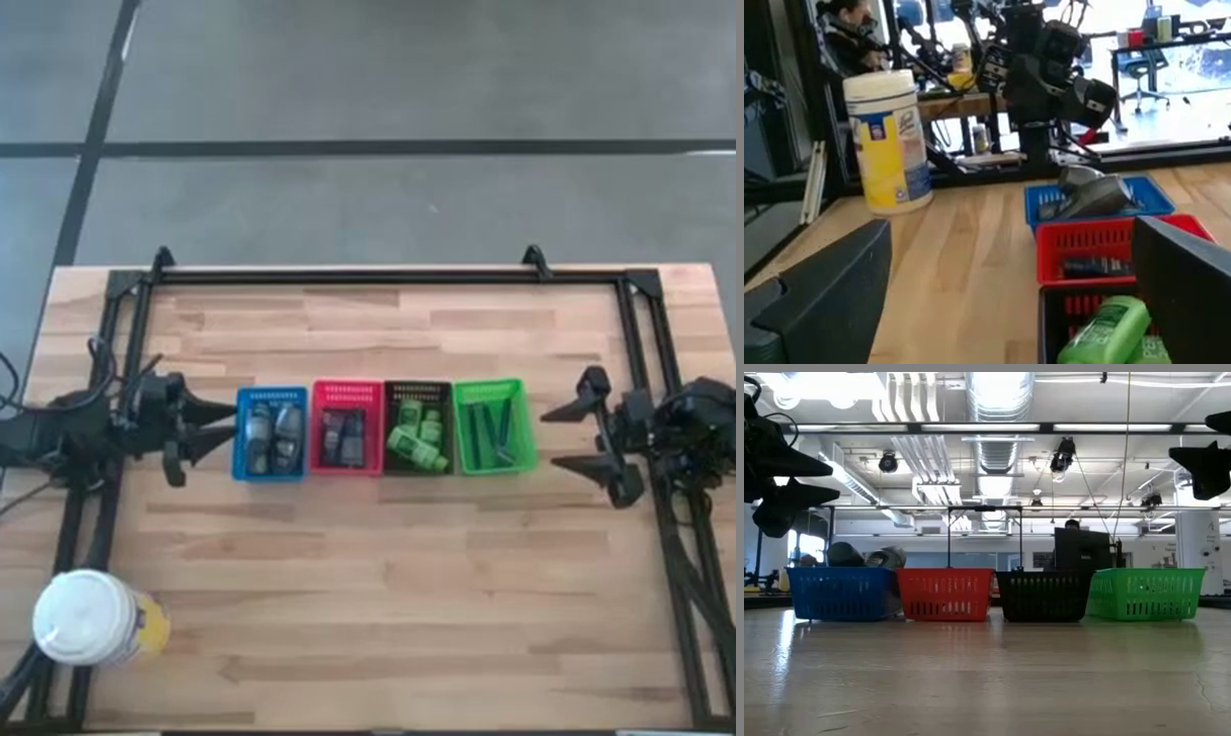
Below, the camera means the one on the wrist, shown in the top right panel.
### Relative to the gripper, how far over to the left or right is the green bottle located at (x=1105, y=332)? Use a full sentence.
Taken left-right from the claw, the green bottle located at (x=1105, y=332) is located 72 mm to the right.

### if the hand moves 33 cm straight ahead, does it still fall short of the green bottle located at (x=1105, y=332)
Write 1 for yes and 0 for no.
0

